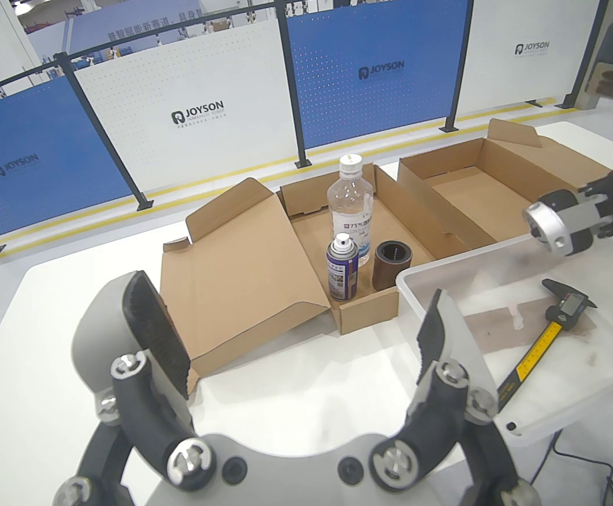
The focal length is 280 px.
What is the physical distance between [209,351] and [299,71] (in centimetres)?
240.4

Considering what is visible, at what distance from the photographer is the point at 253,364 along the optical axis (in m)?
0.373

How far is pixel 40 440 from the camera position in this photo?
31.5cm

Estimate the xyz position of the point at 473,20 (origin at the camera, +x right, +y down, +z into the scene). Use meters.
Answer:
(1.322, -1.846, 2.231)

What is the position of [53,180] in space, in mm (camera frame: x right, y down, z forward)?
(-2132, -623, 2176)

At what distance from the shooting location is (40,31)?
2094 millimetres

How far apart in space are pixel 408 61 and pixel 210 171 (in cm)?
188.8

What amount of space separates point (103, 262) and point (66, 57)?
2164 millimetres

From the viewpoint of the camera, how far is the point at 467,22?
87.80 inches

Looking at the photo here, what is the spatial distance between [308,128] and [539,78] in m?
2.296

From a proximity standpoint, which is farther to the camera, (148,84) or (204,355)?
(148,84)

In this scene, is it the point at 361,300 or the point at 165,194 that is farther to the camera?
the point at 165,194

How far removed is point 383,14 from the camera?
2.087m

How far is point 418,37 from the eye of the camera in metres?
2.231

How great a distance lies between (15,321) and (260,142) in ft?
7.430

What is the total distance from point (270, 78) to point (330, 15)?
589 millimetres

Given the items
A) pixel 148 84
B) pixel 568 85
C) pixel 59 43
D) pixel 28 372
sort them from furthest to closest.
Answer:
1. pixel 568 85
2. pixel 59 43
3. pixel 148 84
4. pixel 28 372

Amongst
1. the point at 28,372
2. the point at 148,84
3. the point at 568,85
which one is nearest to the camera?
the point at 28,372

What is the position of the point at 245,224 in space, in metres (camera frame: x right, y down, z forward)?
(-0.119, -0.056, 0.541)

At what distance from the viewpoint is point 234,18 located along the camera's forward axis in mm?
2064

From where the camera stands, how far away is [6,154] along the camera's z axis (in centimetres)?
195.8

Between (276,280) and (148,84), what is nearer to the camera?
(276,280)

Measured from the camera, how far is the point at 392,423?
0.998ft
